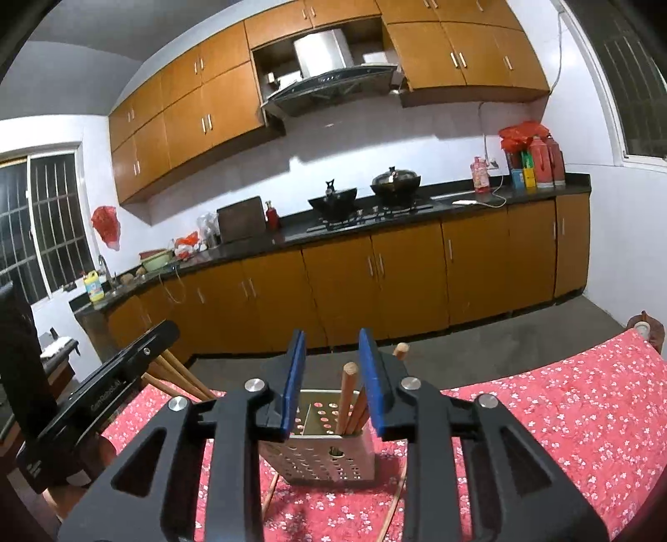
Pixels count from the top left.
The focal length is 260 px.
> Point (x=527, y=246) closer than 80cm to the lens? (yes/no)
No.
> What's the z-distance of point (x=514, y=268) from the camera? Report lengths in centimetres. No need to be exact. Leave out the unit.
125
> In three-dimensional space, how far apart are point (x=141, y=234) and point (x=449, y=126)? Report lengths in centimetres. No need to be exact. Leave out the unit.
290
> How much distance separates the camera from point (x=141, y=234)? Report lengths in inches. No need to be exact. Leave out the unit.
80
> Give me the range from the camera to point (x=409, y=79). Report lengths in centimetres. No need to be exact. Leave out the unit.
118
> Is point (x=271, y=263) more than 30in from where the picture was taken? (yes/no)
Yes.
